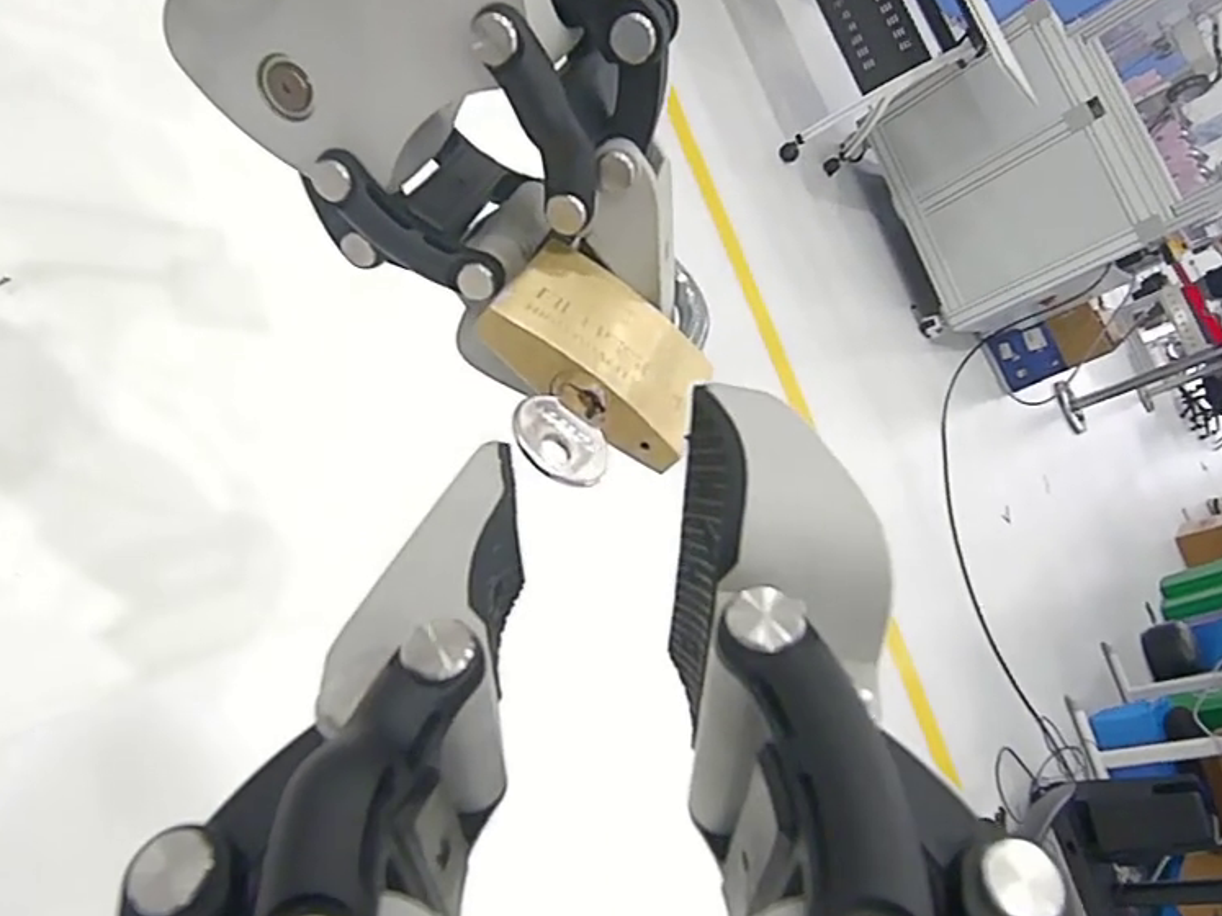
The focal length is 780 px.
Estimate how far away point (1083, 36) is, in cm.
253.7
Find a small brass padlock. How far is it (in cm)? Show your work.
Location: (563, 326)
Edges: (566, 404), (645, 302)
Apparent size = √((645 - 566)² + (404 - 302)²) = 129 px
True size ≈ 2.6 cm
Depth = focal length × true size / apparent size = 780 × 2.6 / 129 = 15.7 cm
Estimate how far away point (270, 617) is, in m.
0.313
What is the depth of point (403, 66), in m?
0.139
